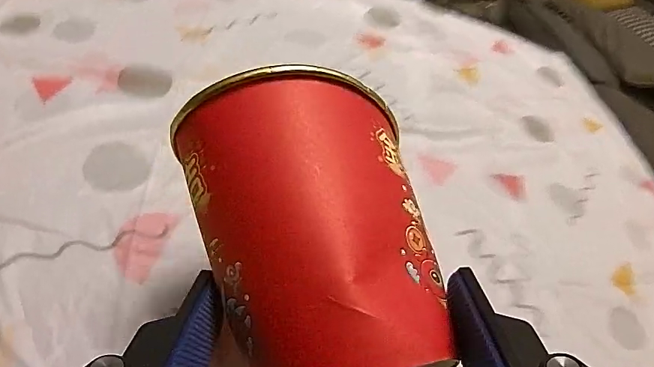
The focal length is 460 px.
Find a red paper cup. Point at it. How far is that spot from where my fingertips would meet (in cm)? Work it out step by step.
Where the fingertips would meet: pixel (335, 286), depth ≈ 13.1 cm
Red paper cup: pixel (326, 273), depth ≈ 9.3 cm
Ahead = object depth - fingertip depth = 9.3 - 13.1 = -3.8 cm
Right of the fingertips ≈ -0.2 cm
Down from the fingertips ≈ -1.3 cm
Total distance = sqrt(ahead^2 + right^2 + down^2) = sqrt((-3.8)^2 + (-0.2)^2 + (-1.3)^2) = 4.0 cm
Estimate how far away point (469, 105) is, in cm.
34.3
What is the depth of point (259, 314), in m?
0.094
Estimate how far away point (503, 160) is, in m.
0.300
